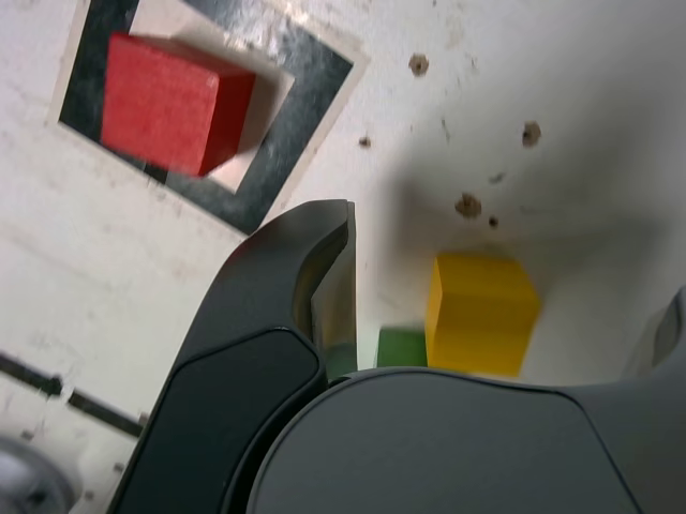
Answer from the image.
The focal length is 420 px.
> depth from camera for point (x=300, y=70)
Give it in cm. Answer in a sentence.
From where the picture was taken, point (x=300, y=70) is about 17.8 cm away.
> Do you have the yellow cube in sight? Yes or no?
Yes.
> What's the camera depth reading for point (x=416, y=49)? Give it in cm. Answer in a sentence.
From the viewpoint of this photo, point (x=416, y=49) is 16.9 cm away.
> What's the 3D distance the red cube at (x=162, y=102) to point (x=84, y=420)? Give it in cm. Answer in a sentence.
Taking depth into account, the red cube at (x=162, y=102) and point (x=84, y=420) are 26.0 cm apart.
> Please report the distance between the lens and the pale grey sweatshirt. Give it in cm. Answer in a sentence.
The camera can't see the pale grey sweatshirt from here.
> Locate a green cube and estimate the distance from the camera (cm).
(x=403, y=345), 22.5 cm
